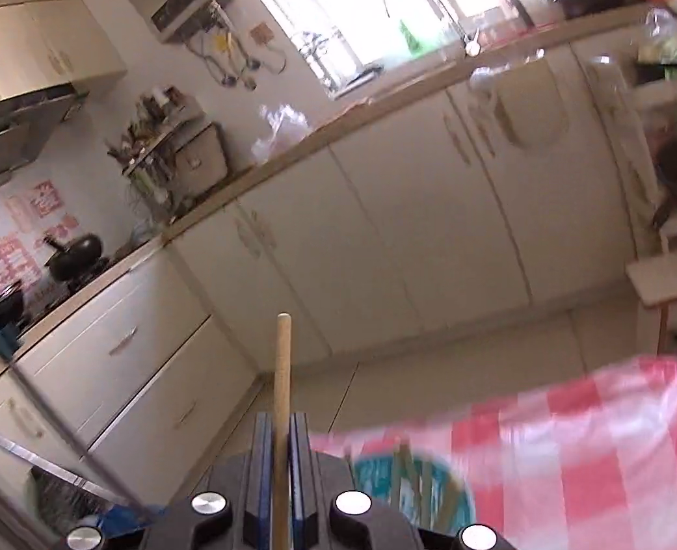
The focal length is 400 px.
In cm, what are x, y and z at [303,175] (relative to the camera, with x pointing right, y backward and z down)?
(-9.8, -116.5, -29.6)

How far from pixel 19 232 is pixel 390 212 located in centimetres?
156.1

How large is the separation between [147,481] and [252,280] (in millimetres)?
785

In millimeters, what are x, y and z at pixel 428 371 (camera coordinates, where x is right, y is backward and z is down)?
(291, -1222, 297)

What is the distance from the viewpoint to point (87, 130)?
1.752m

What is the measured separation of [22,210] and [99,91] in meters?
0.742

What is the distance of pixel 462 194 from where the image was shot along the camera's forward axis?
1046 millimetres

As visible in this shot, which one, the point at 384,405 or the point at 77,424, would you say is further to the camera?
the point at 384,405

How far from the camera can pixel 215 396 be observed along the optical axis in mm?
1407

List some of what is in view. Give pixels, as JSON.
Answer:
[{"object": "chopstick", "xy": [281, 446]}, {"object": "basket", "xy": [408, 491]}, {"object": "checked bench", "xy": [637, 478]}]

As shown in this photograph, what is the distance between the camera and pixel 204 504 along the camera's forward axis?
70 millimetres

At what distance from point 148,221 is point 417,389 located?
1.385m

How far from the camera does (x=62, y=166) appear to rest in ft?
5.375

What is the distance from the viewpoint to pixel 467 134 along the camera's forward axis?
96.4 centimetres

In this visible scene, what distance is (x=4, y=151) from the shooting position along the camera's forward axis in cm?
118.2

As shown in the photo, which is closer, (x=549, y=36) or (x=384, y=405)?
(x=549, y=36)

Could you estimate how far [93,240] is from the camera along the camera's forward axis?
135.7cm

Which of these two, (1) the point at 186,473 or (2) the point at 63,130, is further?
(2) the point at 63,130
